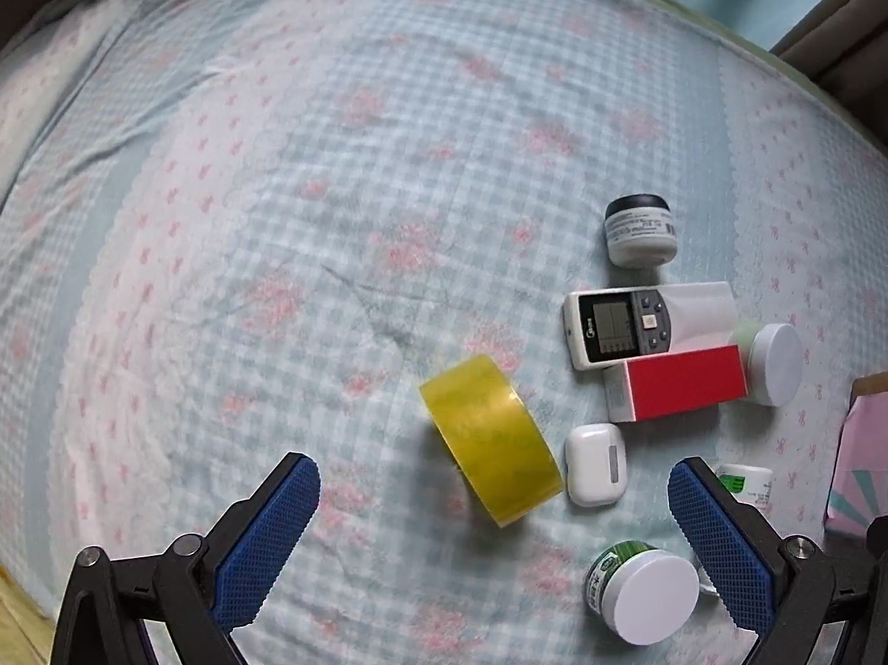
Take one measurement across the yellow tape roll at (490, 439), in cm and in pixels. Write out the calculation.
True size ≈ 8.4 cm
Opposite edges: (452, 367), (532, 509)
Apparent size = √((532 - 452)² + (509 - 367)²) = 163 px
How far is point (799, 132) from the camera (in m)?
0.408
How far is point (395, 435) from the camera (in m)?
0.280
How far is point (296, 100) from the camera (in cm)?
32.8
